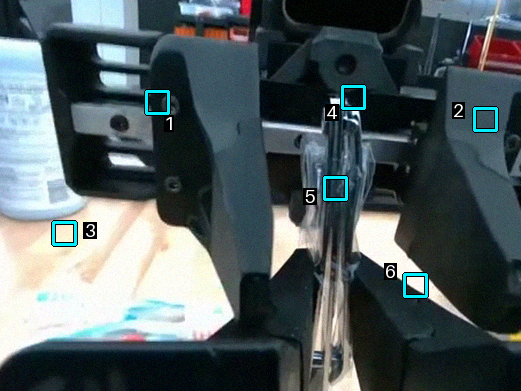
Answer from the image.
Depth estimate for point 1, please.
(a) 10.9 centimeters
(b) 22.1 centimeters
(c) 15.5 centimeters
a
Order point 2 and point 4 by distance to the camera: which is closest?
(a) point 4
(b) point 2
b
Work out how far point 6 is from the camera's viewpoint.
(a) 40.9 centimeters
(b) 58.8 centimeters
a
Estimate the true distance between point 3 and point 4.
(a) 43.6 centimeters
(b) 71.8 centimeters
a
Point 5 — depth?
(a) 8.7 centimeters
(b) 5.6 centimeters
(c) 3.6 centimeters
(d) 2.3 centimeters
a
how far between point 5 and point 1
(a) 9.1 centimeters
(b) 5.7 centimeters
b
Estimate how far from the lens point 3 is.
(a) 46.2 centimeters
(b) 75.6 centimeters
a
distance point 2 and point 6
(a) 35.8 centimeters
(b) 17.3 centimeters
a
